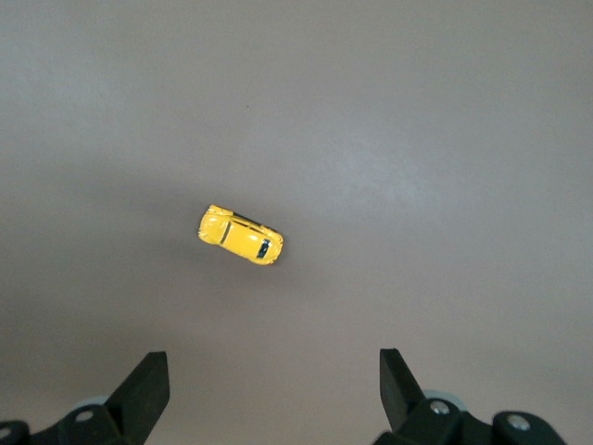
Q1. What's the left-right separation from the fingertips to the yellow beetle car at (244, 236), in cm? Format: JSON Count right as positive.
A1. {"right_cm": -5.3}

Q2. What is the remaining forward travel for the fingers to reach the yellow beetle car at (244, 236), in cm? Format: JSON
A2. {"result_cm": 28.0}

